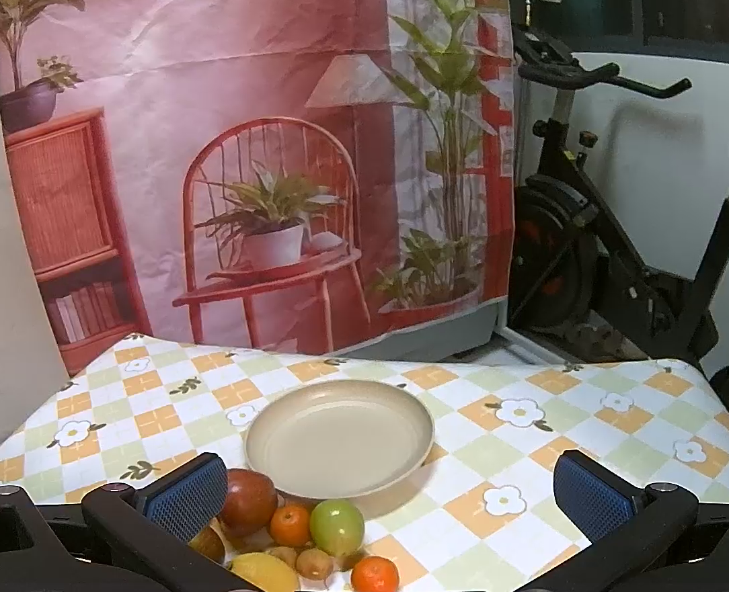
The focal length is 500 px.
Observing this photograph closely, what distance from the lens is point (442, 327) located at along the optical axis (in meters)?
1.452

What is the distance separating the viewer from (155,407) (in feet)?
2.003

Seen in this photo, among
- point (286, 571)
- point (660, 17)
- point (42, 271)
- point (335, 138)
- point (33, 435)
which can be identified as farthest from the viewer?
point (660, 17)

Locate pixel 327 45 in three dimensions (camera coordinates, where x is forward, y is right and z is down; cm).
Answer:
(101.7, -8.8, -55.9)

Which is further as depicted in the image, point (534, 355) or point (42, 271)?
point (534, 355)

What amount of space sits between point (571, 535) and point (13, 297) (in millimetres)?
1331

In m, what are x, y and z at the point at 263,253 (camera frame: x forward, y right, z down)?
(1.114, -0.228, -0.097)

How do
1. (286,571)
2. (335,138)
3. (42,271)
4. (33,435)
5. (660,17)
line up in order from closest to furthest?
(286,571) → (33,435) → (42,271) → (335,138) → (660,17)

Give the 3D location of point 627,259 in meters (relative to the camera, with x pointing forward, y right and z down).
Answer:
(1.114, 0.642, -0.101)

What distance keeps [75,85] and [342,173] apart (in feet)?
2.069

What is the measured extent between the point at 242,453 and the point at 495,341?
4.078 ft

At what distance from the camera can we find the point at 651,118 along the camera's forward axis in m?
1.290

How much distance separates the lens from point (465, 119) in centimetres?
125.7

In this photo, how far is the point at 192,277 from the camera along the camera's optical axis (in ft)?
3.432

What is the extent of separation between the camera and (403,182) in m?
1.236

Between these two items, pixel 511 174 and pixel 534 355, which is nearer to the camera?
pixel 511 174

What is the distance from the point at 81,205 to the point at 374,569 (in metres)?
0.870

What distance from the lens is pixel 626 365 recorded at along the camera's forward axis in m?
0.622

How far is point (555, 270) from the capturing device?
1441 millimetres

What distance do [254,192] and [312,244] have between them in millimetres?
192

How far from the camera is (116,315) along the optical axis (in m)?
0.974

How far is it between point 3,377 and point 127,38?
94.0cm

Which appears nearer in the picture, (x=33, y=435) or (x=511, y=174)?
(x=33, y=435)
